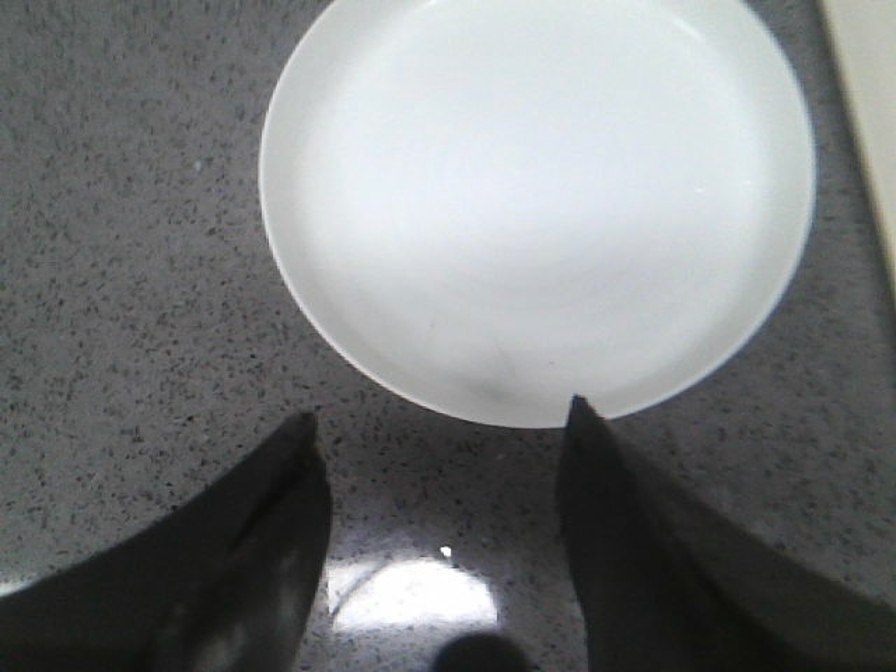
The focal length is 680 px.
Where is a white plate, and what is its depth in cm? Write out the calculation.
Location: (534, 203)
Opposite edges: (263, 213), (809, 213)
Size in the image = 809 - 263 = 546 px
Real size ≈ 18.0 cm
Depth = focal length × real size / size in the image = 680 × 18.0 / 546 = 22.4 cm
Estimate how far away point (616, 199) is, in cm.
24.3
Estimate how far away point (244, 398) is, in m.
0.245
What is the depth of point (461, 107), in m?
0.262
